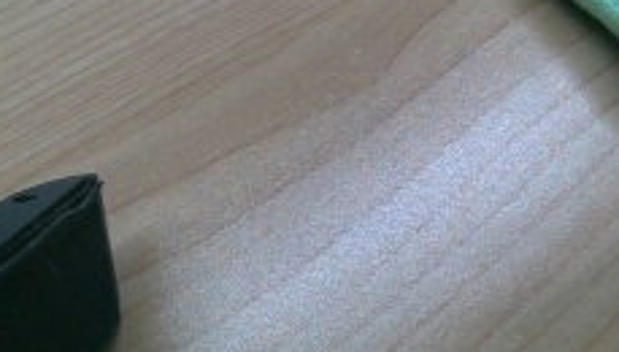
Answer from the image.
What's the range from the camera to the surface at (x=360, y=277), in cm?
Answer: Approximately 9.7cm.
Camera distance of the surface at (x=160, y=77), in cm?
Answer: That's 11.8cm.
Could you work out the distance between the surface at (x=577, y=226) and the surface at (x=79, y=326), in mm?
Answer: Close to 79mm.
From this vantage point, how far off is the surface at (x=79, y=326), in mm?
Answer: Looks like 78mm.
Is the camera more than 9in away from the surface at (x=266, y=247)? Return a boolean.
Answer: False
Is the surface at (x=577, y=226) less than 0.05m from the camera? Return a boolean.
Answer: False
